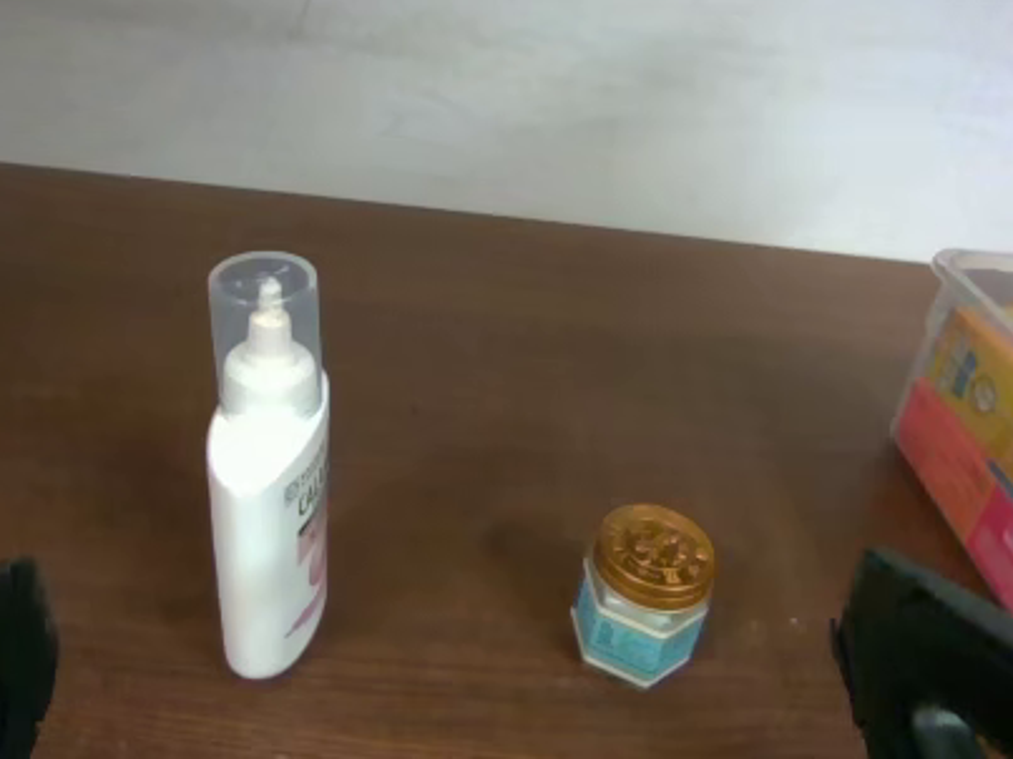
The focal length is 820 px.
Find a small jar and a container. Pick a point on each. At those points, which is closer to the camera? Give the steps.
Small jar: pixel (639, 609), depth ≈ 26.5 cm
Container: pixel (270, 420), depth ≈ 22.8 cm
Depths: 22.8 < 26.5
Answer: container
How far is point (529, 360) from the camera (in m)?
0.461
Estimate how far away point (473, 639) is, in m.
0.292
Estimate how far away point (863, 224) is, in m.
0.630
